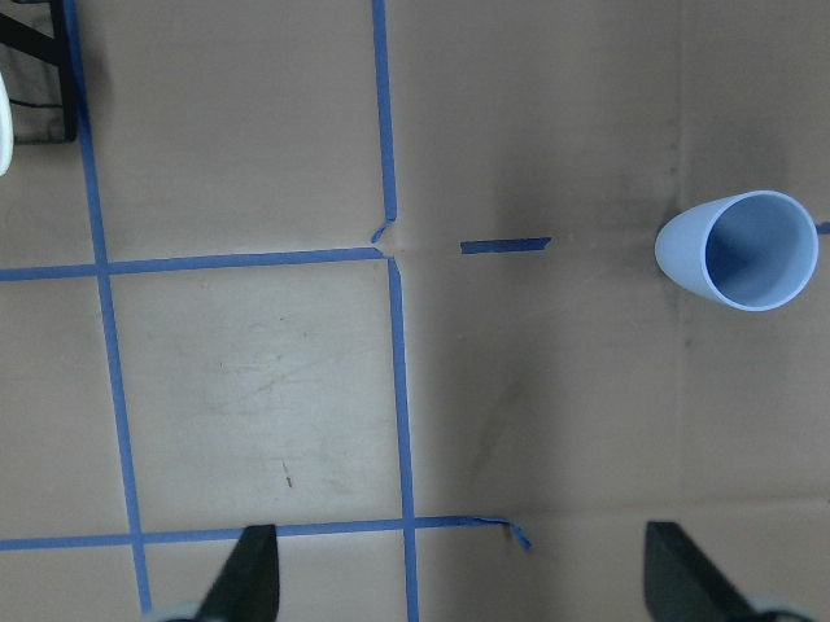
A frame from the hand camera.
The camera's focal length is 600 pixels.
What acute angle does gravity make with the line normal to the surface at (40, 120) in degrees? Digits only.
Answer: 4
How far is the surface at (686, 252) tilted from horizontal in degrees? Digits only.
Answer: 83
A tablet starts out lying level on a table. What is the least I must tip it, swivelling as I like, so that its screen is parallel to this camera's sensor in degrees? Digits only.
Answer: 9
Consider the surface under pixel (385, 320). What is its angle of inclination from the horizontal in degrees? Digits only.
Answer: 0
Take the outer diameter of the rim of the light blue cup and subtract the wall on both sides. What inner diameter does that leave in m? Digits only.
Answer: 0.074
